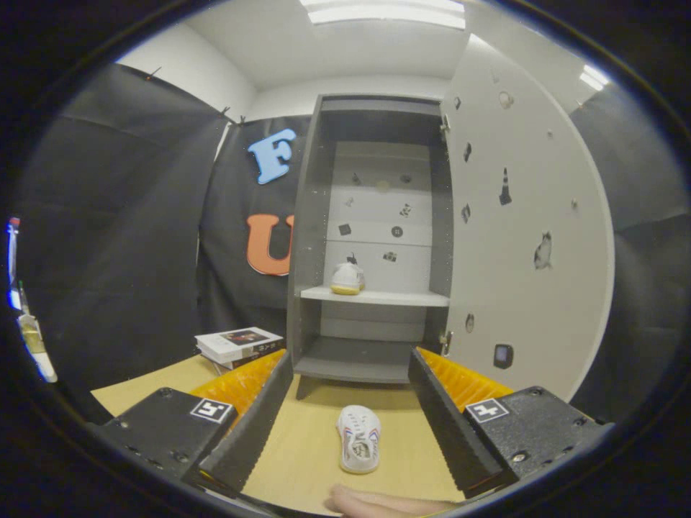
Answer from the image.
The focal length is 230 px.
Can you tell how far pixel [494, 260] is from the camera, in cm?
approximately 30.0 cm
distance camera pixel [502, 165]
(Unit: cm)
approximately 25.4 cm
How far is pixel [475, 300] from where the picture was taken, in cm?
approximately 34.9 cm
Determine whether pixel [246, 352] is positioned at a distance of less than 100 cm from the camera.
yes
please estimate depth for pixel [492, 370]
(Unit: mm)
approximately 238 mm
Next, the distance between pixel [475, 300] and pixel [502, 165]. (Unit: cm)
approximately 25.8 cm
